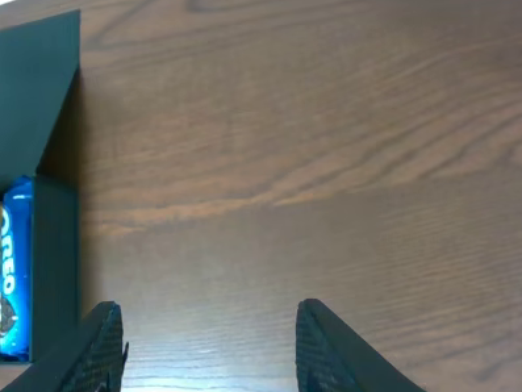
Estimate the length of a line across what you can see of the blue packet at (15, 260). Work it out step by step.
Real size ≈ 17.2 cm
Opposite edges: (14, 357), (17, 180)
Size in pixels = √((17 − 14)² + (357 − 180)²) = 177 px
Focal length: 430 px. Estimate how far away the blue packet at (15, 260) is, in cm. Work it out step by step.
Distance from the camera = focal length × real size / size in pixels = 430 × 17.2 / 177 = 41.8 cm
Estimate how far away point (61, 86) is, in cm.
51.6
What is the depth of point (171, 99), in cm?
49.6
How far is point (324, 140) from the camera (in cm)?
43.8
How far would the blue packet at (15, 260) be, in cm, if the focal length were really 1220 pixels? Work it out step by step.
Distance from the camera = focal length × real size / size in pixels = 1220 × 17.2 / 177 = 118.6 cm
